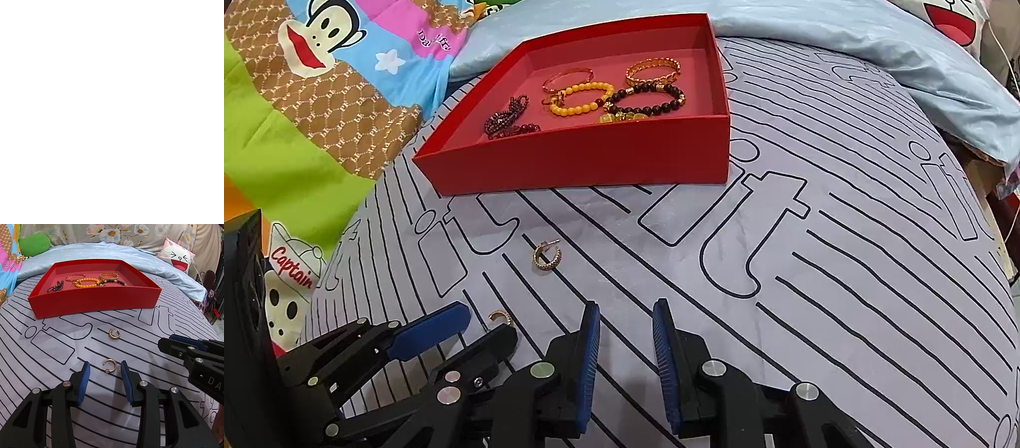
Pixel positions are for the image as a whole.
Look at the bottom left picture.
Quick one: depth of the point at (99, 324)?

169mm, roughly.

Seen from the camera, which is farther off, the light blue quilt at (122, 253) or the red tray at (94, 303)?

The light blue quilt is further.

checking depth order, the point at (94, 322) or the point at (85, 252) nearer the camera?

The point at (94, 322) sits closer.

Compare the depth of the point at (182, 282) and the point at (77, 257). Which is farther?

The point at (182, 282) is deeper.

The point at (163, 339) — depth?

Roughly 120mm from the viewpoint.

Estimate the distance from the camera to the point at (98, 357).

136mm or so.

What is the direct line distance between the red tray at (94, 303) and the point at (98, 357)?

Just about 89mm.

